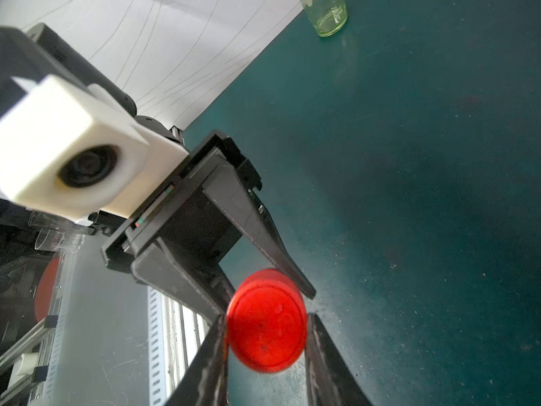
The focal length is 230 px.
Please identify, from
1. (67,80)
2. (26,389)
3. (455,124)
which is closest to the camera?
(67,80)

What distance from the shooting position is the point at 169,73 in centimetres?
51.5

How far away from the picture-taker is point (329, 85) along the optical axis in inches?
15.53

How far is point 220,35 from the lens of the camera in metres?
0.495

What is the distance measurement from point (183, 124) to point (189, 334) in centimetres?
48.0

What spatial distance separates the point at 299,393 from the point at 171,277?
0.225 m

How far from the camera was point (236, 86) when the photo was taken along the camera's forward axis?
1.790 ft

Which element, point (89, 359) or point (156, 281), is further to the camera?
point (89, 359)

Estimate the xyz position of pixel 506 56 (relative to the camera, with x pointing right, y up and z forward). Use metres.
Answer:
(0.273, 0.159, 0.273)

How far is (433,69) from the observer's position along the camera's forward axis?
0.312 metres

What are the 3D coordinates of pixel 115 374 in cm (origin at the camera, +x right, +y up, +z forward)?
(-28.4, -29.1, 40.9)

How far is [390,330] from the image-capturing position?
237mm

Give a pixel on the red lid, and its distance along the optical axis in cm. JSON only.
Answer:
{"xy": [266, 320], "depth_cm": 8.7}

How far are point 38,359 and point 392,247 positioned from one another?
0.870 metres

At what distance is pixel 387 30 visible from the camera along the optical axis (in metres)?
0.373

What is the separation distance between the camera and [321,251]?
0.300 meters

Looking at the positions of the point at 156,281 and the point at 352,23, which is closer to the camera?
the point at 156,281

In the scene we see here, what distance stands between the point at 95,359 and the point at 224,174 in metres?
0.555
